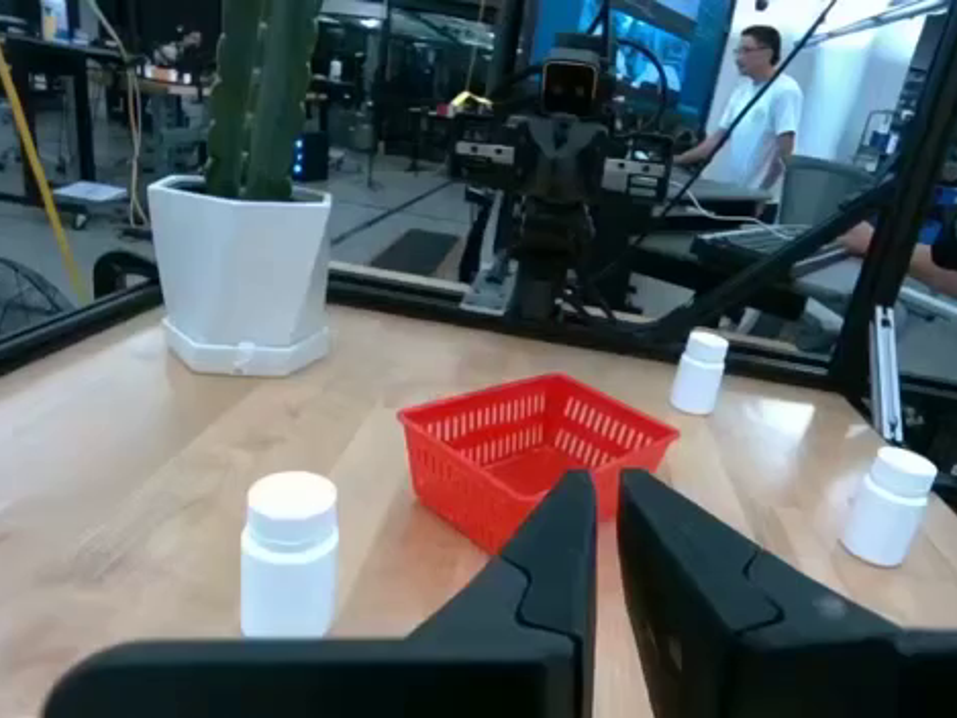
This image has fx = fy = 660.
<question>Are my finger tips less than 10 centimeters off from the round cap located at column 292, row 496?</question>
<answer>nope</answer>
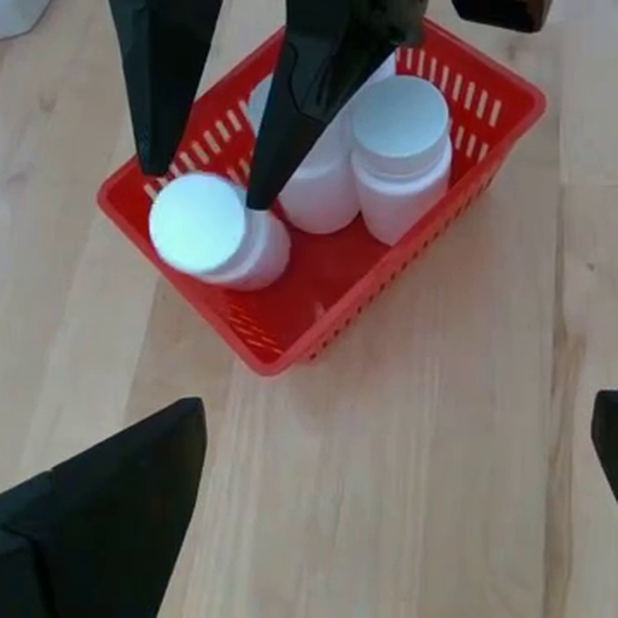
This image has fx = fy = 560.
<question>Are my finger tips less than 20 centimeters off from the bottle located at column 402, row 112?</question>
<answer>yep</answer>
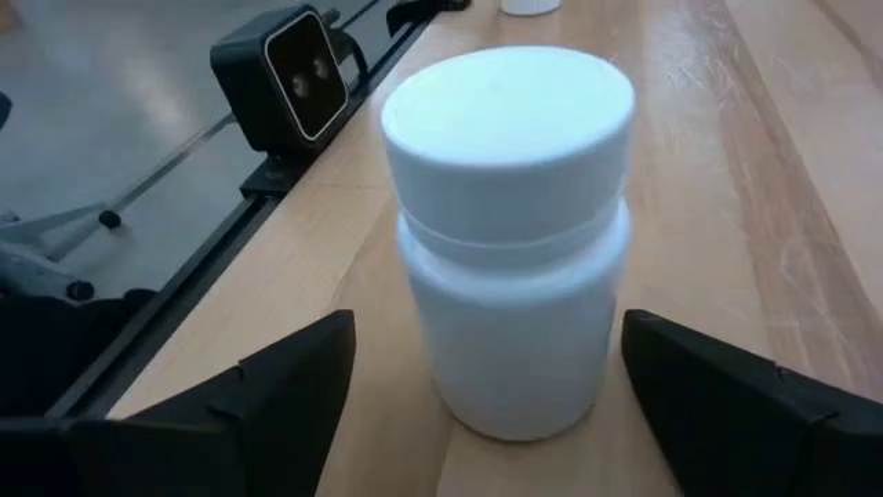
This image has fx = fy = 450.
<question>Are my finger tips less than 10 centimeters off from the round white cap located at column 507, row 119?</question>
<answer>yep</answer>
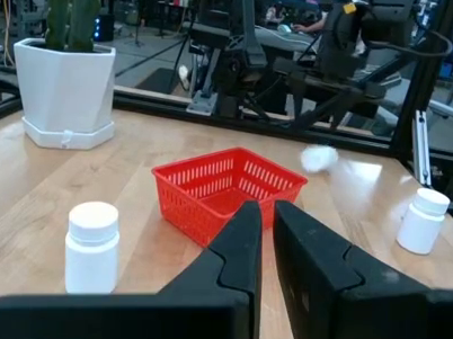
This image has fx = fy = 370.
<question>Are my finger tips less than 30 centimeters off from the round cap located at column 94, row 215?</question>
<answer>yep</answer>
